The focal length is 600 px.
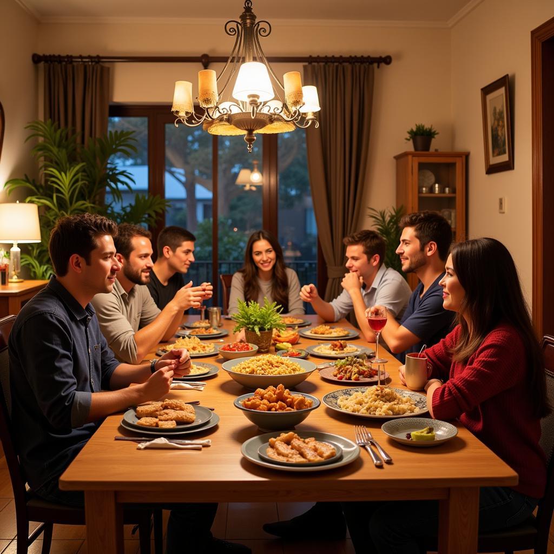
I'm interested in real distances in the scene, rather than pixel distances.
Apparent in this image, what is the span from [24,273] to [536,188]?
4.08 metres

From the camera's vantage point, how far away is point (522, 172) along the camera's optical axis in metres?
4.25

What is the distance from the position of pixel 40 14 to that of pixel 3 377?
14.9ft

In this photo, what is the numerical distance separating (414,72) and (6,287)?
157 inches

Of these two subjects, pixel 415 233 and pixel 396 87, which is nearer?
pixel 415 233

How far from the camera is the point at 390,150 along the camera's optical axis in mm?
5641

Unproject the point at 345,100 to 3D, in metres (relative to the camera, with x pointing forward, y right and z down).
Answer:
(5.46, 0.62, -1.60)

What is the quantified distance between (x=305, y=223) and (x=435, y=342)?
3.32 meters

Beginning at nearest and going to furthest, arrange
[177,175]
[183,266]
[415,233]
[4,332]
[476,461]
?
[476,461]
[4,332]
[415,233]
[183,266]
[177,175]

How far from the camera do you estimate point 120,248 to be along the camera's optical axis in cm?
296

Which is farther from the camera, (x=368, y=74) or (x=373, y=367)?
(x=368, y=74)

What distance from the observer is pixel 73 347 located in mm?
1813

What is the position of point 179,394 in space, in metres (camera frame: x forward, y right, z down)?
(1.96, -0.32, 0.38)

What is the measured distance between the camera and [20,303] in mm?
4137

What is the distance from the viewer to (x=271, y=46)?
5.50m

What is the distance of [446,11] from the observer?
5246mm

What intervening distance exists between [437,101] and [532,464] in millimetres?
4622

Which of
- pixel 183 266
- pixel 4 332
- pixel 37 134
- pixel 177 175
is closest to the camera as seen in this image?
pixel 4 332

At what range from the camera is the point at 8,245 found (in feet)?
15.9

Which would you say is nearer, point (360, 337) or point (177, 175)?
point (360, 337)

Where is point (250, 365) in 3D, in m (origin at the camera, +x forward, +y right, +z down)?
(2.01, -0.09, 0.29)

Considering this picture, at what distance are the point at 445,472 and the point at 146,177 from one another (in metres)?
4.92

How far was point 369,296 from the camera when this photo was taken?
11.9 ft
